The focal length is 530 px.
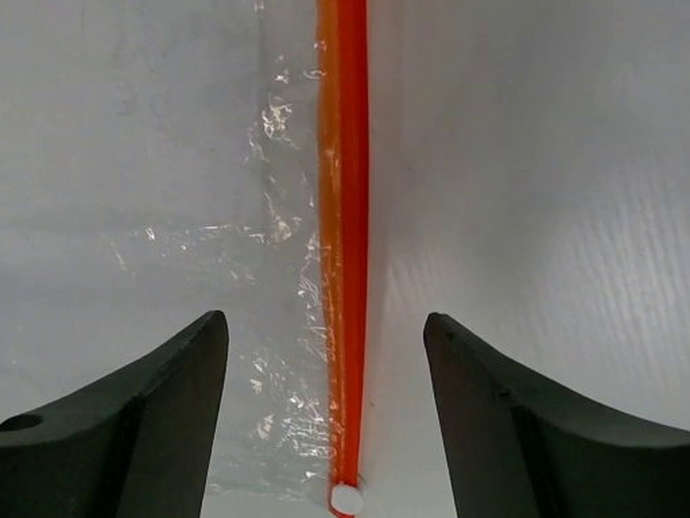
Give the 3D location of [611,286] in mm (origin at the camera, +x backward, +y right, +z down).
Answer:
(-164, 83, 9)

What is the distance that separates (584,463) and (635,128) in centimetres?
11.8

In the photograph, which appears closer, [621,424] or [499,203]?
[621,424]

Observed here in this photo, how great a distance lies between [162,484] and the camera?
94mm

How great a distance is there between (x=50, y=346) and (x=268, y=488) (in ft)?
0.428

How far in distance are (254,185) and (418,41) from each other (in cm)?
7.6

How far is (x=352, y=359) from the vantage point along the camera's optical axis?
0.201 m

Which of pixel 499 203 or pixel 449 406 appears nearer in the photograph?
pixel 449 406

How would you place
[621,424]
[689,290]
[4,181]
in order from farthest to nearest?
[4,181], [689,290], [621,424]

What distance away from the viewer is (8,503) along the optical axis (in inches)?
2.05

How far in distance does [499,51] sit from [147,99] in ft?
0.411

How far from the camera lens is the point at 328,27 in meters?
0.164

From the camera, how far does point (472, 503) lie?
0.354 feet

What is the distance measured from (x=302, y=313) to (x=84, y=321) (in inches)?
4.53

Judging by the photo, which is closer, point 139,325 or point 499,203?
point 499,203

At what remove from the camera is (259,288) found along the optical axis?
0.677ft

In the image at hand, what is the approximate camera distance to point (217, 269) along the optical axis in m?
0.210

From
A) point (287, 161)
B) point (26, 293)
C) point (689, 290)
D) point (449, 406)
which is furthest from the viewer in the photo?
point (26, 293)

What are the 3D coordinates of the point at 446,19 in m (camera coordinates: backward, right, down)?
(-0.153, 0.030, -0.070)

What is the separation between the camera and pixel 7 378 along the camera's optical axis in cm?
28.1

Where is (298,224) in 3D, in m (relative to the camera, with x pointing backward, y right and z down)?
(-0.191, -0.017, -0.012)

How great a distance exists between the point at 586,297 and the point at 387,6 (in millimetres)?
109

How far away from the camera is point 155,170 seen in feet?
0.667
